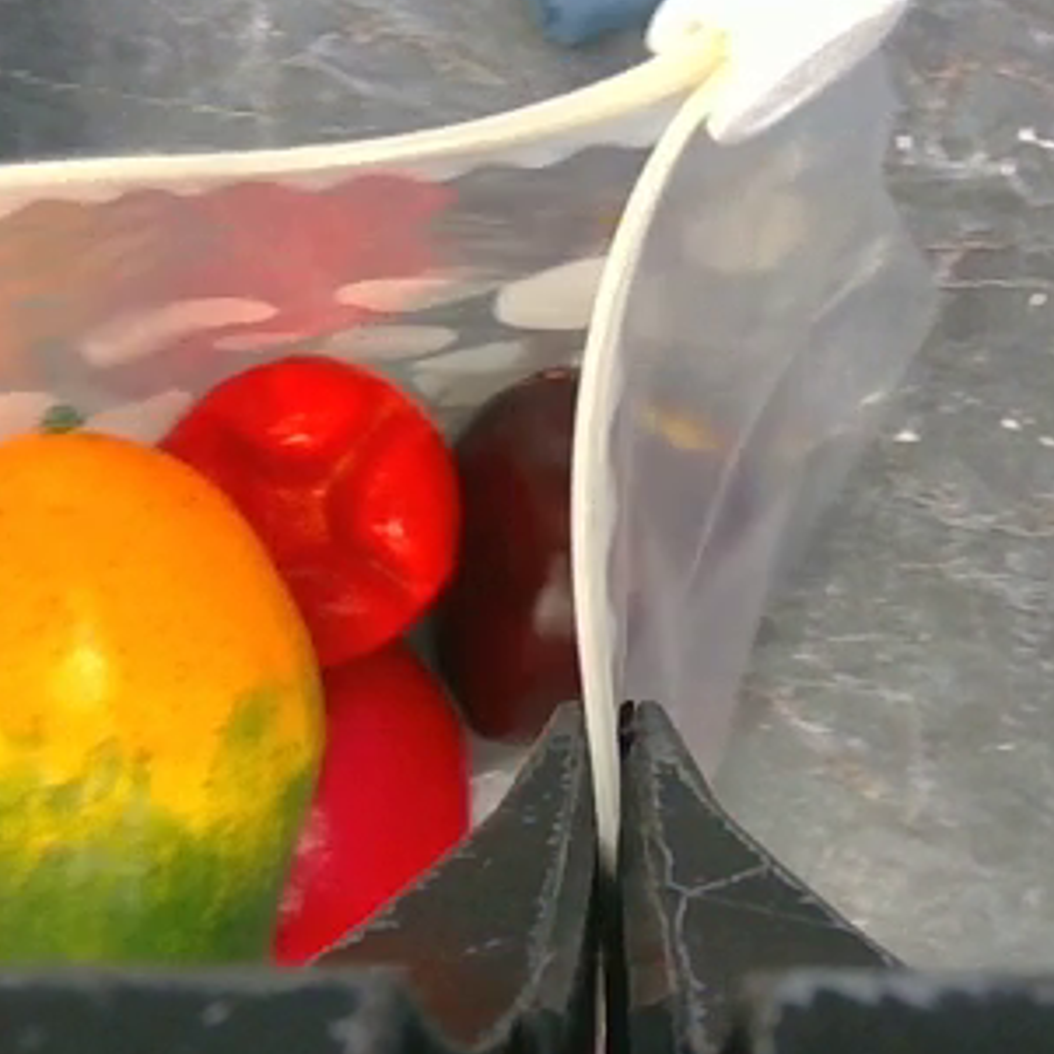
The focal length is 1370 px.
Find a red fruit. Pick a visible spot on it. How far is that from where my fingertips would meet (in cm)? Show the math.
Where the fingertips would meet: pixel (609, 719), depth ≈ 14.9 cm
Red fruit: pixel (327, 456), depth ≈ 22.5 cm
Ahead = object depth - fingertip depth = 22.5 - 14.9 = 7.6 cm
Right of the fingertips ≈ -4.7 cm
Down from the fingertips ≈ -3.5 cm
Total distance = sqrt(ahead^2 + right^2 + down^2) = sqrt(7.6^2 + (-4.7)^2 + (-3.5)^2) = 9.6 cm
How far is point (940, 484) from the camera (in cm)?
34.6
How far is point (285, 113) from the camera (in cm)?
36.4
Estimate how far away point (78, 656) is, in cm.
18.7
